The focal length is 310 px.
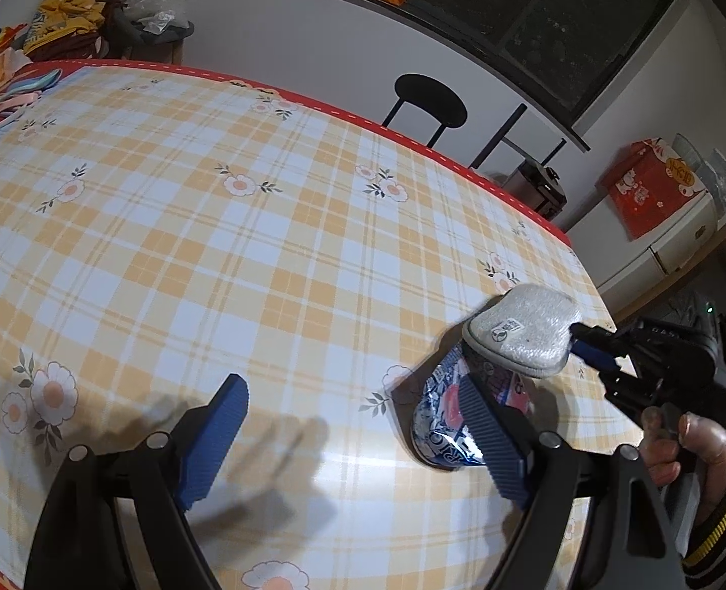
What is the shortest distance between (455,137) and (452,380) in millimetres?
1347

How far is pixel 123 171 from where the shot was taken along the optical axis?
200 millimetres

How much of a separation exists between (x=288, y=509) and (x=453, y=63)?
135.5cm

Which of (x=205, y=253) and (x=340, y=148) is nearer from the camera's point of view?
(x=205, y=253)

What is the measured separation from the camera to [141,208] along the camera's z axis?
0.19 meters

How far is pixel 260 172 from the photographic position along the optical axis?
270 millimetres

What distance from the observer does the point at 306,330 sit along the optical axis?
20.7cm

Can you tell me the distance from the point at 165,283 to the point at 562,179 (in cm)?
191.3

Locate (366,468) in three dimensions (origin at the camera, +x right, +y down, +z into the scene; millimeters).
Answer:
(2, 109, 173)

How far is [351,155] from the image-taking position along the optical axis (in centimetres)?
35.3

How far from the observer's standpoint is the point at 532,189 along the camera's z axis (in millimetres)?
1088

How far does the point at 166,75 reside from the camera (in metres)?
0.30

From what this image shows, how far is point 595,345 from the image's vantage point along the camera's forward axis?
8.14 inches

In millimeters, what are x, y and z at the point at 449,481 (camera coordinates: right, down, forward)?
(64, 135, 189)

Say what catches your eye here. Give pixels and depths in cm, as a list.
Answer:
- table [254,255]: 22.0 cm

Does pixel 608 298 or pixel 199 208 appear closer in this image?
pixel 199 208

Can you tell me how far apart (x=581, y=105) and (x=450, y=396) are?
1.84m
